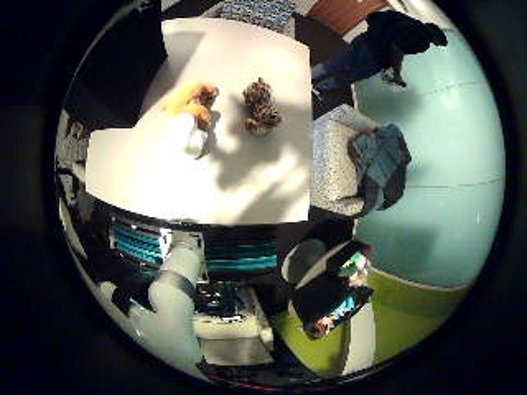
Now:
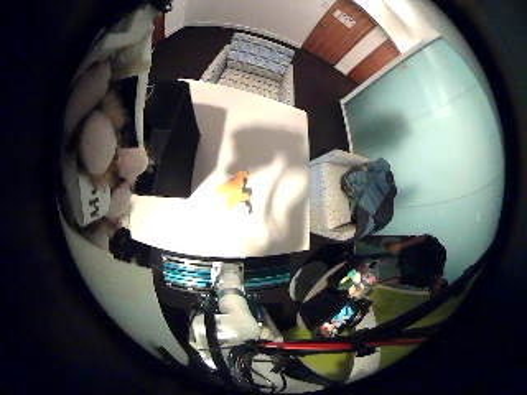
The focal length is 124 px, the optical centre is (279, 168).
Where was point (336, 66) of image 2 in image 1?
[344, 37]
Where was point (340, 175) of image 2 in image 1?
[347, 137]
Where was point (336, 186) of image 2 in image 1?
[342, 150]
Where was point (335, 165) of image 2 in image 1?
[341, 125]
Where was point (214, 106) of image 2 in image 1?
[191, 30]
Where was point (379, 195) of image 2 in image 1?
[391, 164]
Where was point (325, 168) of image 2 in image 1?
[330, 128]
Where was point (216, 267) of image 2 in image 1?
[165, 236]
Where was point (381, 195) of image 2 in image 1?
[393, 164]
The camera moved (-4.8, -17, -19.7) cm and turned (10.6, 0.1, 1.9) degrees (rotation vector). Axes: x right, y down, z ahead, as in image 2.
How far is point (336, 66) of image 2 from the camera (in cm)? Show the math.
Match in image 1: (344, 37)
Lens distortion: too large to triangulate
Estimated depth ≈ 312.0 cm
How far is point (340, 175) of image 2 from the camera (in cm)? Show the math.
Match in image 1: (347, 137)
Lens distortion: too large to triangulate
Estimated depth ≈ 120.8 cm
